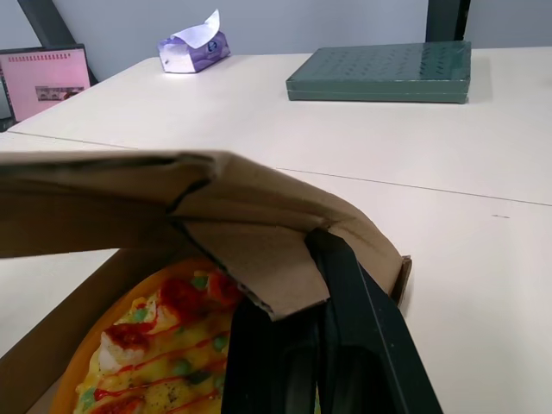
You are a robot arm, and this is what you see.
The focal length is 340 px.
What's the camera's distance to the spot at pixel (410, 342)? roughly 6.1 cm
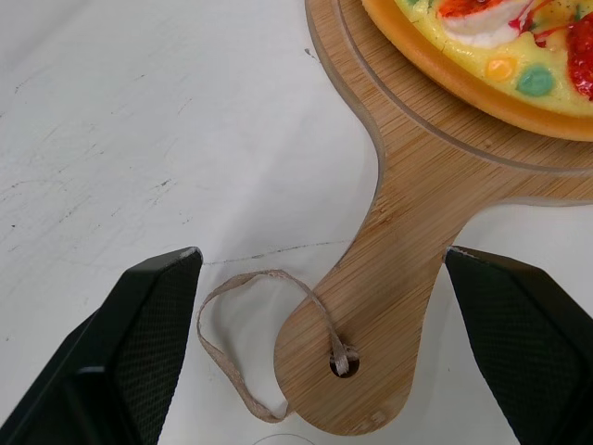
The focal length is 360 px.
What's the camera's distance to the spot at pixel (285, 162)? roughly 15.1 cm
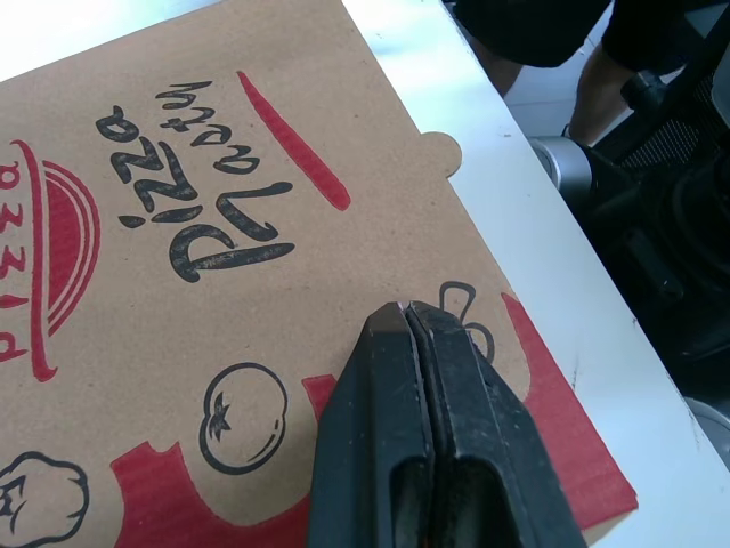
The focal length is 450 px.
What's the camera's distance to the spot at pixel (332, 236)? roughly 11.2 cm
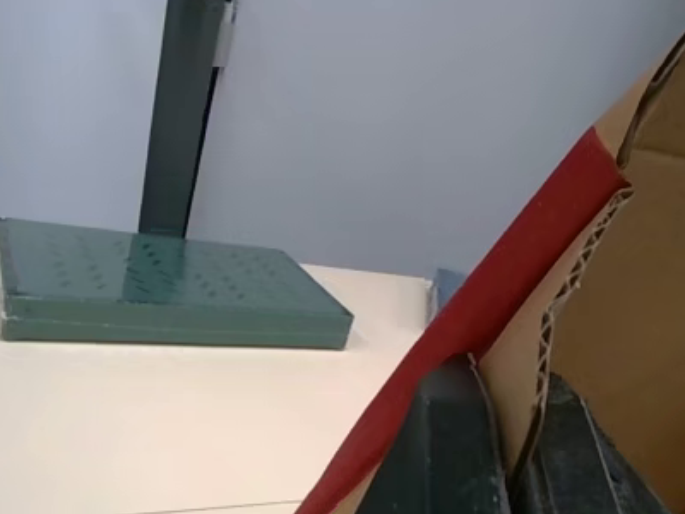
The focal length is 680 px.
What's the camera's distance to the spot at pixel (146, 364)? roughly 45.3 cm
